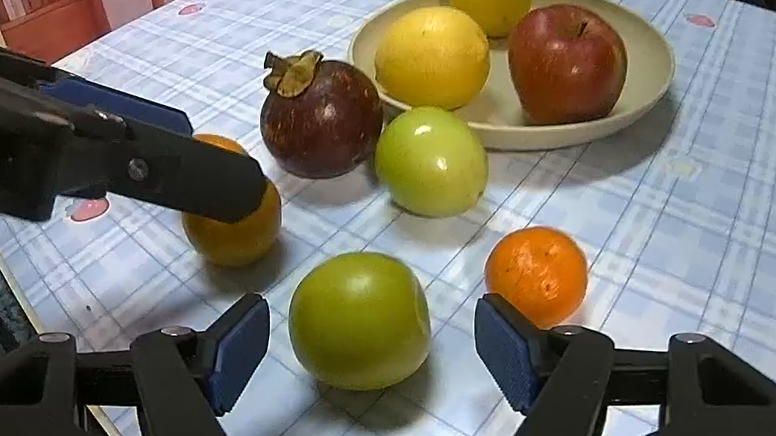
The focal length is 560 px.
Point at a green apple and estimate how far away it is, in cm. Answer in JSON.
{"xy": [358, 313], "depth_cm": 15.3}
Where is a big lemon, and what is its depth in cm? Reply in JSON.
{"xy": [432, 57], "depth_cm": 27.1}
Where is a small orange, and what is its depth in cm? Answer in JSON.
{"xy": [536, 269], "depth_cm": 17.7}
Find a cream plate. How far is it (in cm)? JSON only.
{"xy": [648, 44], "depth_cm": 31.2}
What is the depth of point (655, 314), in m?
0.180
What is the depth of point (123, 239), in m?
0.252
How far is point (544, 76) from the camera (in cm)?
24.6
